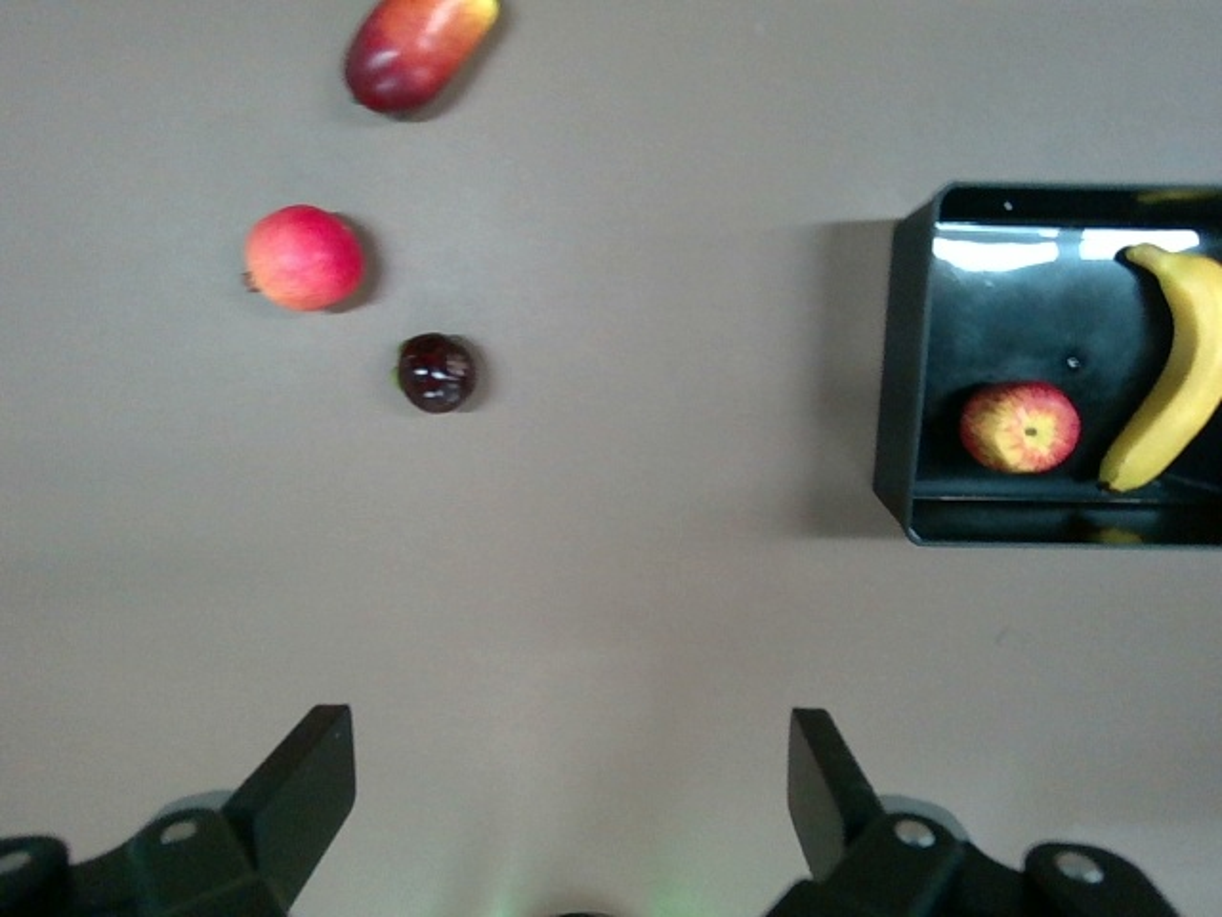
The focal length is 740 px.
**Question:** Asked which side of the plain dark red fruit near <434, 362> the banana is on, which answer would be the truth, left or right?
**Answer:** right

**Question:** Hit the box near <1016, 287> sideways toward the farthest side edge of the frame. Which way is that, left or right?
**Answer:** left

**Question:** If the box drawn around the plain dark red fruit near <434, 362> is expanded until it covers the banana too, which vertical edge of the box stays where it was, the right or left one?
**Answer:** left

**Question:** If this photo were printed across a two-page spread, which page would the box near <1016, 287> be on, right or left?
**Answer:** right

